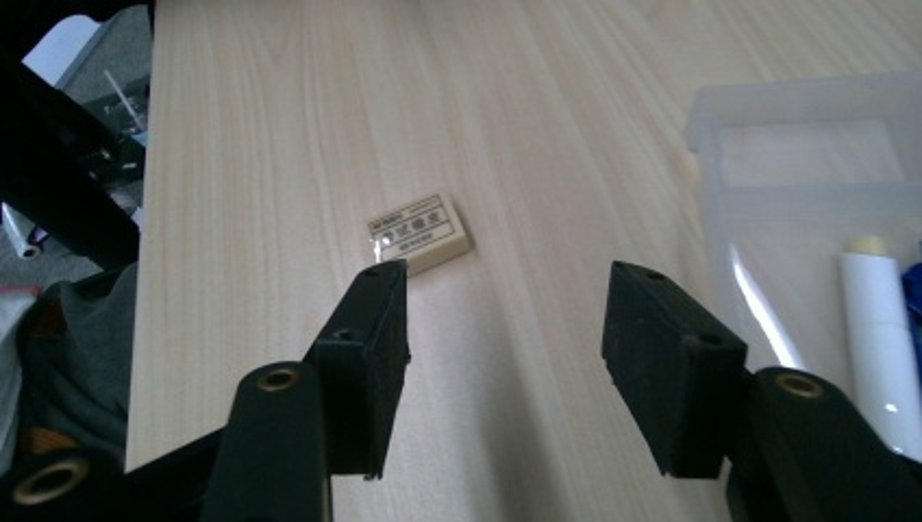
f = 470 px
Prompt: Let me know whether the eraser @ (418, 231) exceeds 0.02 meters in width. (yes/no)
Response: yes

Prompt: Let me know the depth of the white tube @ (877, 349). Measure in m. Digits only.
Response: 0.129

